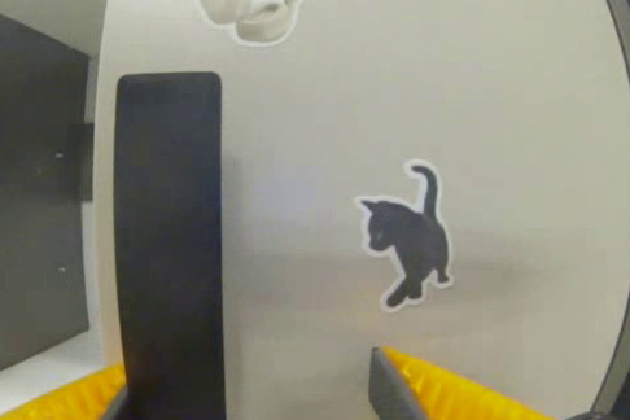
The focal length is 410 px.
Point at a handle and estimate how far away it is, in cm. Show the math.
Location: (170, 267)
Edge pixels: (118, 272), (222, 271)
Apparent span = sqrt((222 - 118)^2 + (272 - 271)^2) = 104 px
Real span ≈ 3.2 cm
Depth = focal length * real span / apparent span = 410 * 3.2 / 104 = 12.6 cm
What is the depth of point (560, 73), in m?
0.151
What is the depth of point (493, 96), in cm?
15.3
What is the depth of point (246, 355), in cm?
15.5
